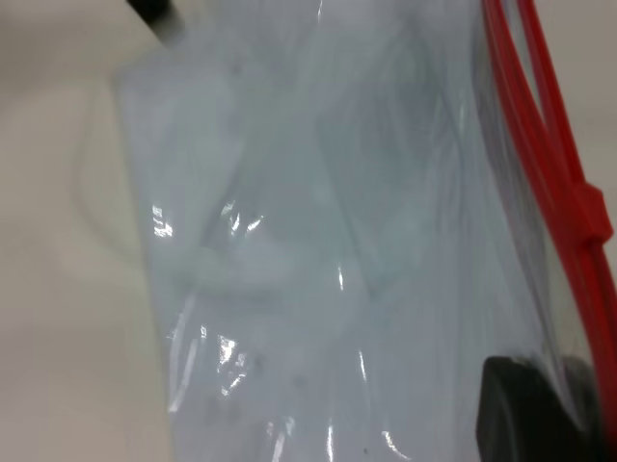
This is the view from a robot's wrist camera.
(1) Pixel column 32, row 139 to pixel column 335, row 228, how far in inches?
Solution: 8.2 in
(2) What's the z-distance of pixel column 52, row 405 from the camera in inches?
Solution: 11.6 in
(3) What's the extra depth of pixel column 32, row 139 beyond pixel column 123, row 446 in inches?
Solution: 3.7 in
